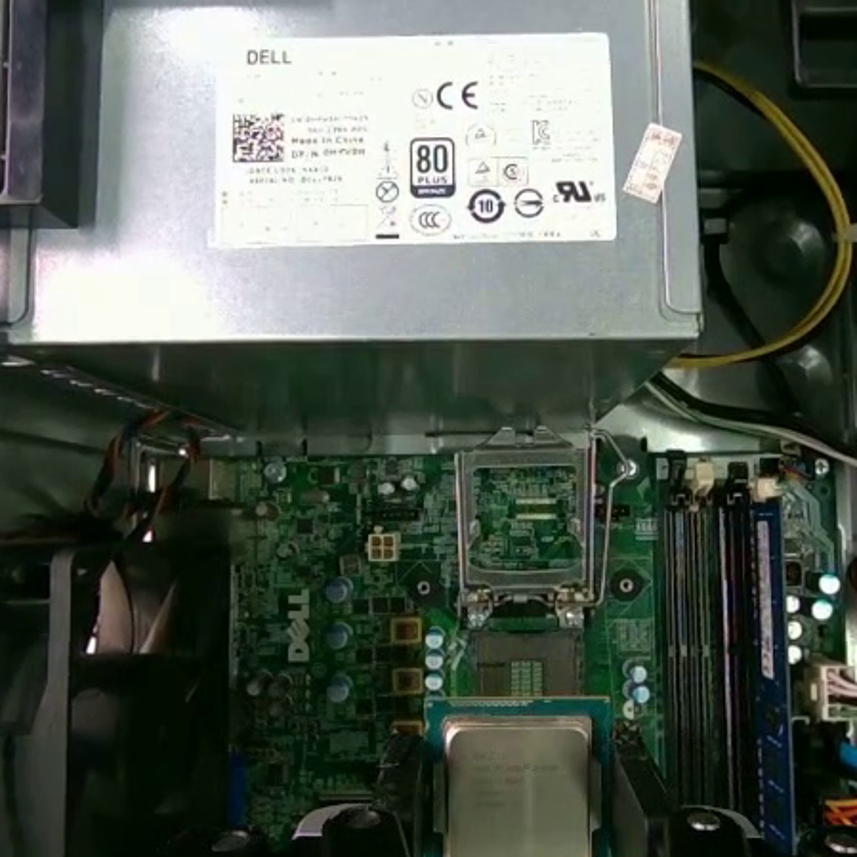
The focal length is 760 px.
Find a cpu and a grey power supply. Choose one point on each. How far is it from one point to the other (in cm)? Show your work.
Cpu: pixel (516, 798), depth: about 14.7 cm
Grey power supply: pixel (361, 189), depth: about 14.7 cm
Offset across the image: about 12.3 cm
Depth offset = 14.7 - 14.7 = 0.0 cm
Total distance = sqrt(offset across the image^2 + depth offset^2) = sqrt(12.3^2 + 0.0^2) = 12.3 cm
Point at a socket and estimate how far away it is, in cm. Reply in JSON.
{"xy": [523, 663], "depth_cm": 27.8}
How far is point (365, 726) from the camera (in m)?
0.28
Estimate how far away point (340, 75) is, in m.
0.15
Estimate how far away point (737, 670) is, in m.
0.27
